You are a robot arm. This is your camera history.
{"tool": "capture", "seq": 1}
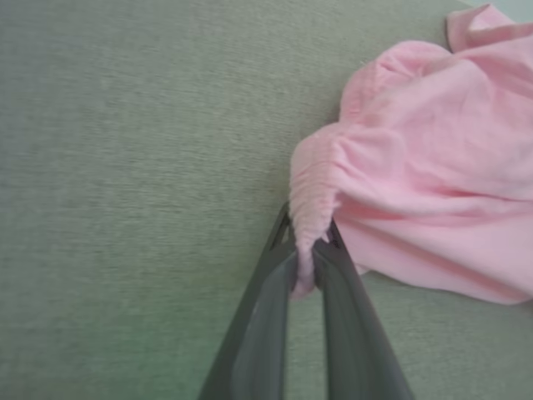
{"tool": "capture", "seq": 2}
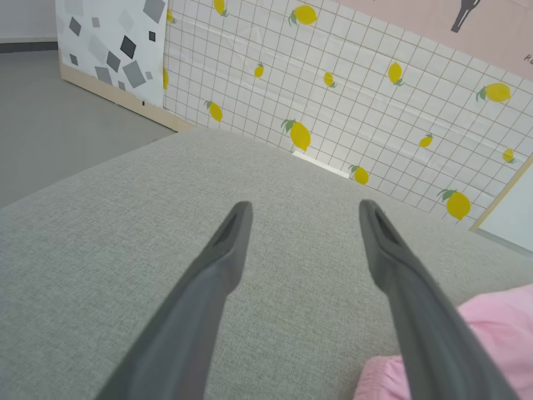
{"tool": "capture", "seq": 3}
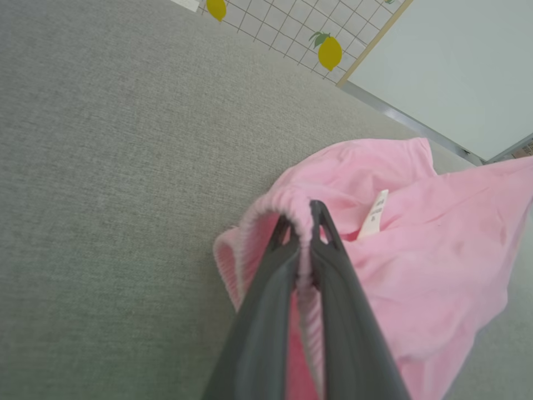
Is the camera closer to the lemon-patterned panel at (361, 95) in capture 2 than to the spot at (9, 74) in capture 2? Yep.
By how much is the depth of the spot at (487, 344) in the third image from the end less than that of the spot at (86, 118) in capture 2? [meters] 0.940 meters.
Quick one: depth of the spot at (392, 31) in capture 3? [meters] 0.861 meters.
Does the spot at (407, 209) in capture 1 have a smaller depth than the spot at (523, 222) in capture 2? Yep.
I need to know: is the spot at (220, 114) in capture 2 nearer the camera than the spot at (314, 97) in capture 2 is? Nope.
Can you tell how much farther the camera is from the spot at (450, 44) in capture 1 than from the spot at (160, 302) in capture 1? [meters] 0.116 meters.
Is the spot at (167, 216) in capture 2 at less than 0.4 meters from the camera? Yep.
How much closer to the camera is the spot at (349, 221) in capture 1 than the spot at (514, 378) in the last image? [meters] 0.098 meters.
